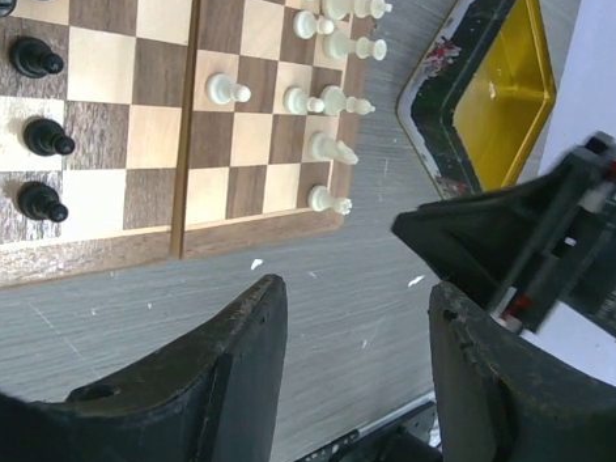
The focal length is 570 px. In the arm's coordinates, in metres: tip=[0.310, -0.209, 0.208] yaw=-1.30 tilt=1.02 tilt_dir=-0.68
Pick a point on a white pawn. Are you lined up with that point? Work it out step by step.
White pawn: pixel (228, 92)
Where the gripper would land if it went straight down: (50, 182)
Gap right in the image ~ 0.089 m
Gap up in the image ~ 0.030 m
Image right, in the arm's axes = (cos(yaw), sin(yaw)) = (cos(-1.30), sin(-1.30)) = (0.267, -0.964)
Image up, in the arm's axes = (-sin(yaw), cos(yaw)) = (0.964, 0.267)
Move = gap right * image right + gap up * image up = 0.089 * (0.267, -0.964) + 0.030 * (0.964, 0.267) = (0.053, -0.078) m
Goal = tip + move = (0.310, -0.209) + (0.053, -0.078) = (0.363, -0.287) m
Length of the move = sqrt(0.053**2 + (-0.078)**2) = 0.094 m
Lined up (within 0.02 m)? 0.094 >= 0.02, so no
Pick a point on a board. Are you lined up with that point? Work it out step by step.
Board: pixel (255, 172)
Where the gripper would land if it went straight down: (50, 182)
Gap right in the image ~ 0.115 m
Gap up in the image ~ -0.020 m
Image right, in the arm's axes = (cos(yaw), sin(yaw)) = (cos(-1.30), sin(-1.30)) = (0.267, -0.964)
Image up, in the arm's axes = (-sin(yaw), cos(yaw)) = (0.964, 0.267)
Move = gap right * image right + gap up * image up = 0.115 * (0.267, -0.964) + (-0.020) * (0.964, 0.267) = (0.011, -0.116) m
Goal = tip + move = (0.310, -0.209) + (0.011, -0.116) = (0.321, -0.325) m
Length of the move = sqrt(0.011**2 + (-0.116)**2) = 0.117 m
Lined up (within 0.02 m)? 0.117 >= 0.02, so no
